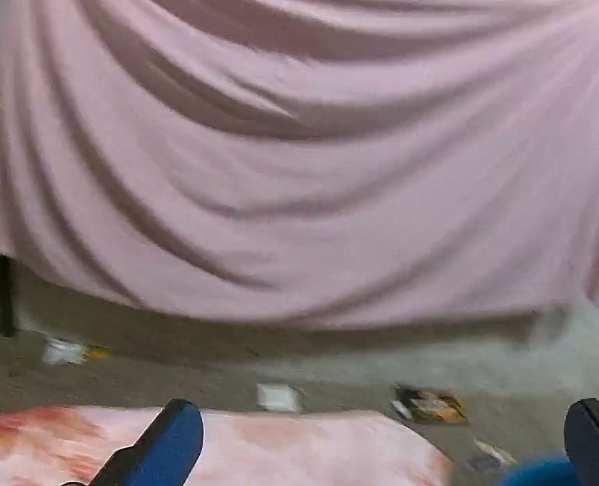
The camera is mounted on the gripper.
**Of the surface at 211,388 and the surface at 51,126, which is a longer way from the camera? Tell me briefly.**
My answer is the surface at 211,388.

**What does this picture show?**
It shows a draped pink cloth hanging above a floor with a few small scattered items, with a patterned pale cloth and gripper tips in the foreground.

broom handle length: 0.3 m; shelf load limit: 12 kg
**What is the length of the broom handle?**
0.3 m

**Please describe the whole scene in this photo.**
A plain pink cloth hangs in loose folds across the upper part of the view, in front of a pale surface. Below it, a few small items, including a dark packet and some whitish pieces, lie on a greyish floor. In the foreground there is a pale cloth with reddish patches, part of something blue, and the dark tips of a gripper.

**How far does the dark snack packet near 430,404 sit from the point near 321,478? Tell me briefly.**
That's roughly 1016 millimetres.

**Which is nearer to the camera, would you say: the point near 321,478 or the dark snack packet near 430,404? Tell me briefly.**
The closer one is the point near 321,478.

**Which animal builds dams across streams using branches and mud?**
The beaver

